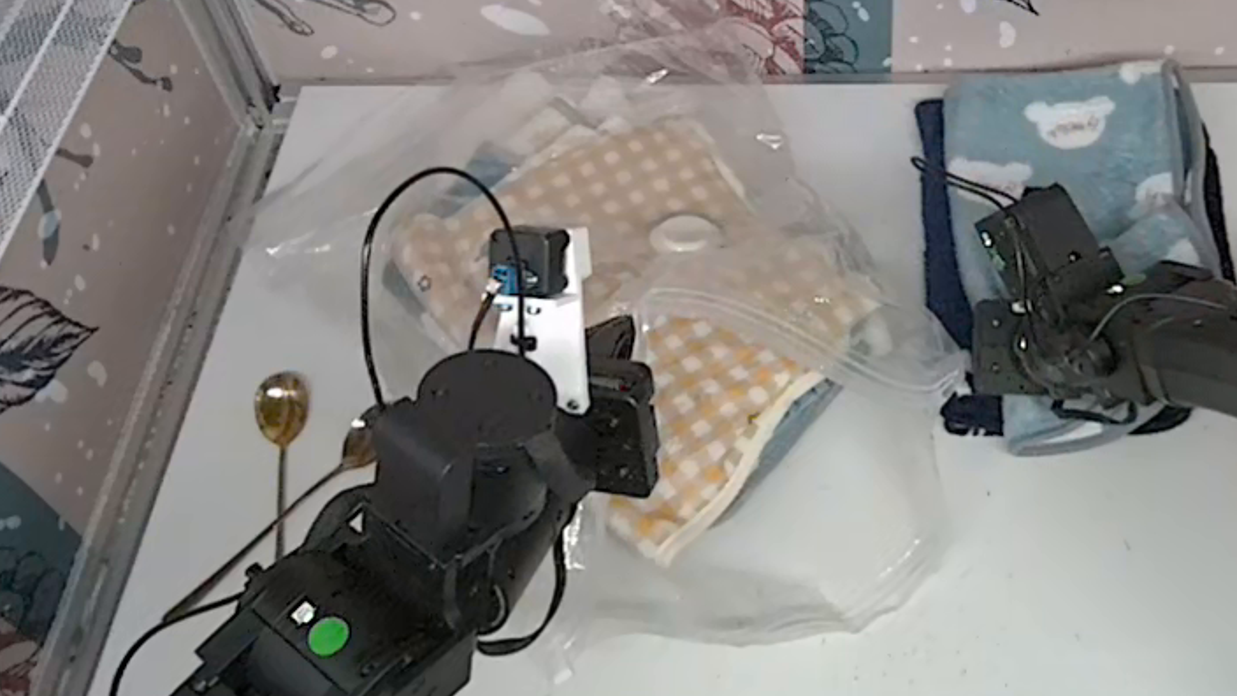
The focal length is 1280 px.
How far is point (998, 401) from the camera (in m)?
0.964
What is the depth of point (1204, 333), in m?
0.669
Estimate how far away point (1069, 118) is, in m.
1.122
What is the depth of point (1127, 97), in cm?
112.3
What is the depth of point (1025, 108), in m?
1.136
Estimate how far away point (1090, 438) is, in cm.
94.6
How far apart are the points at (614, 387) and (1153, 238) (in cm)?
51.4
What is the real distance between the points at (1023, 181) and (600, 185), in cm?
35.5
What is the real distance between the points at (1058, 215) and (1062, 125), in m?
0.335
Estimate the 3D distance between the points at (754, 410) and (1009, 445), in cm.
19.5
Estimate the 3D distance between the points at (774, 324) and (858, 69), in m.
0.543
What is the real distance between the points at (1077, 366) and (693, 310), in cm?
22.7
